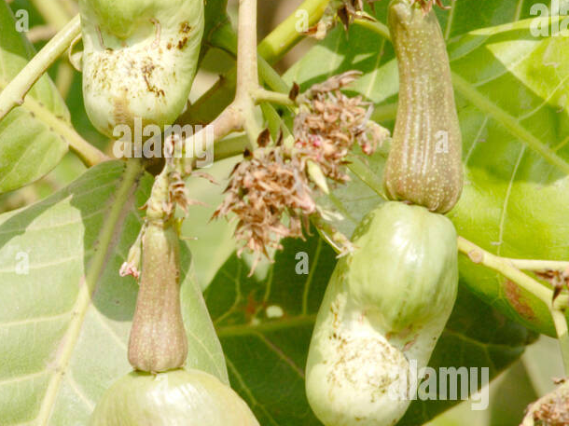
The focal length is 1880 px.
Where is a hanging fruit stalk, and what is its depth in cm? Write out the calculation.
Position in the image: (423, 114)
Opposite edges: (415, 3), (430, 210)
Apparent span = √((430 − 415)² + (210 − 3)²) = 208 px
Physical span ≈ 3.3 cm
Distance = focal length × physical span / apparent span = 1880 × 3.3 / 208 = 29.8 cm
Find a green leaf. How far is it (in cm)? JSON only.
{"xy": [39, 408], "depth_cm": 33.8}
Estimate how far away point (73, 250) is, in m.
0.352
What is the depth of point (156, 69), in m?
0.301
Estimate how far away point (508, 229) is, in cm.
34.5
